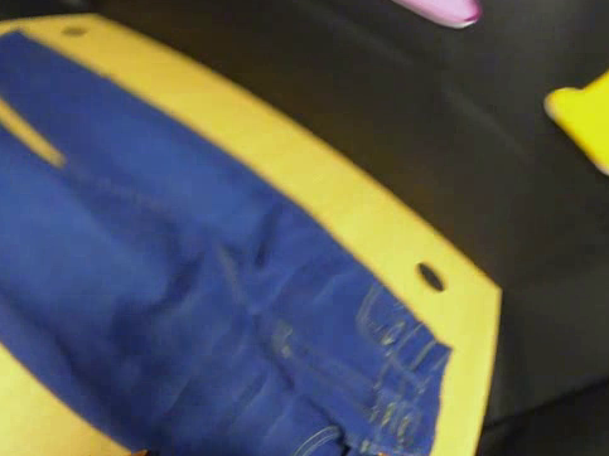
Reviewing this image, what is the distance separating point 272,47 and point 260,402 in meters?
0.557

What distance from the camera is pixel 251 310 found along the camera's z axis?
13.09 inches

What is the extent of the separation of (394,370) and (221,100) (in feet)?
1.743

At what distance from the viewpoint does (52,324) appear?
0.235 m

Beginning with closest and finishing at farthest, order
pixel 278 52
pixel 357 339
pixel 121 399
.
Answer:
pixel 121 399 → pixel 357 339 → pixel 278 52

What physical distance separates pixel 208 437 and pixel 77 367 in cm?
10.6

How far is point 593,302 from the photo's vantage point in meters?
0.524

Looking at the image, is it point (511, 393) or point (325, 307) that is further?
point (511, 393)

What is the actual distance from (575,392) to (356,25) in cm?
77.5

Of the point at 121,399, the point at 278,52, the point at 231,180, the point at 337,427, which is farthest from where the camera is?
the point at 278,52

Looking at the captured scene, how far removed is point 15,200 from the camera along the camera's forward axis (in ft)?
0.931

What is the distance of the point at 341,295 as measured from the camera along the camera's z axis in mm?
405

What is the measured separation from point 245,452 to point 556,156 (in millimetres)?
530

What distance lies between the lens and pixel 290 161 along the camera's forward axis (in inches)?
23.11

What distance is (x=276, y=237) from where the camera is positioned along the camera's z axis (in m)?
0.424

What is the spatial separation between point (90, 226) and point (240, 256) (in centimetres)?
14.3

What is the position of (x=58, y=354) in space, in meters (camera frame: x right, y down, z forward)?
(-0.165, 0.092, 0.222)

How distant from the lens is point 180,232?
14.25 inches

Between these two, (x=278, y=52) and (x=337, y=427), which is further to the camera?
(x=278, y=52)

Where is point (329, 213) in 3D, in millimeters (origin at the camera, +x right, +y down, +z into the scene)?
(34, -22, 536)

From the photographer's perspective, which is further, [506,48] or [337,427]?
[506,48]

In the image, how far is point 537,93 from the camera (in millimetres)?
429

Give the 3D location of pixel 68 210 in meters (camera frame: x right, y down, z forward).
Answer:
(-0.200, -0.024, 0.306)
